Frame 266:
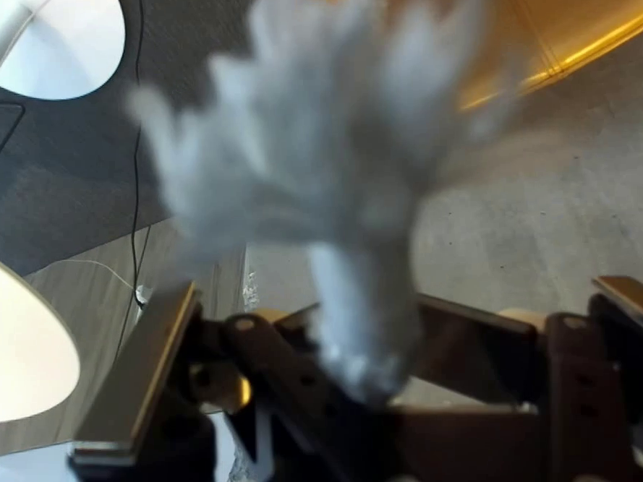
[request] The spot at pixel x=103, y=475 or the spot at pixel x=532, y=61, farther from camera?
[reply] the spot at pixel x=532, y=61
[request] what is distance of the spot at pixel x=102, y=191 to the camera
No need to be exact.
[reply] 2.0 m
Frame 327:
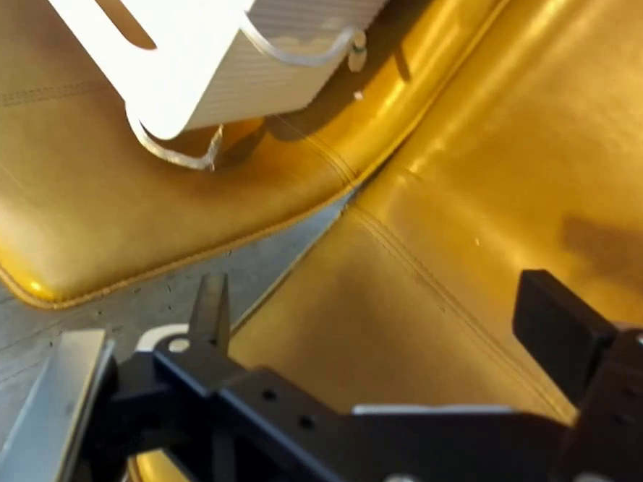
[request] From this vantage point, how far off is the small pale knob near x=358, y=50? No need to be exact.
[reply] 0.4 m
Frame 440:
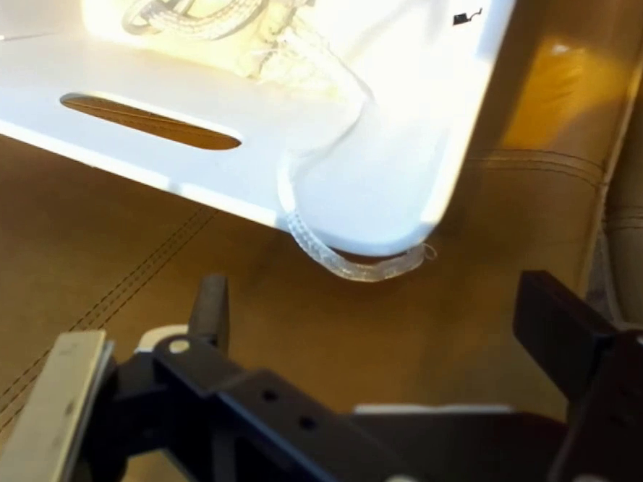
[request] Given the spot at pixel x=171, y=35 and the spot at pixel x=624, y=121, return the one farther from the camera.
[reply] the spot at pixel x=171, y=35
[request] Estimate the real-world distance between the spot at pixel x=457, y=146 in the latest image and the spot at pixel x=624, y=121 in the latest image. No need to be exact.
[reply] 0.2 m
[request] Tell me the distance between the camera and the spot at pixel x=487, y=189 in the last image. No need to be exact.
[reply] 0.3 m
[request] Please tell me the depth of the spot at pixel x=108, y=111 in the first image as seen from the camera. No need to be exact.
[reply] 1.7 m
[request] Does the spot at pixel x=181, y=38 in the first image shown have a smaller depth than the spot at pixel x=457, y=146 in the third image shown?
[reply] no
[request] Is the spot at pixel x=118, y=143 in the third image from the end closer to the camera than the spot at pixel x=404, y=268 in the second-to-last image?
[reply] no
